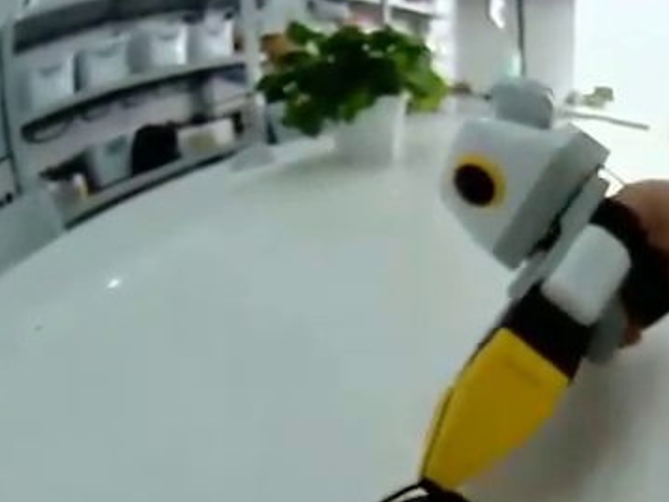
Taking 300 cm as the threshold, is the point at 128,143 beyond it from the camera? no
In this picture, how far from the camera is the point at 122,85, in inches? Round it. Somewhere near 68 in.
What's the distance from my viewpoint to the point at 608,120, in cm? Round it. It's roughly 243 cm from the lens.
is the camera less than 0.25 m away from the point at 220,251 no
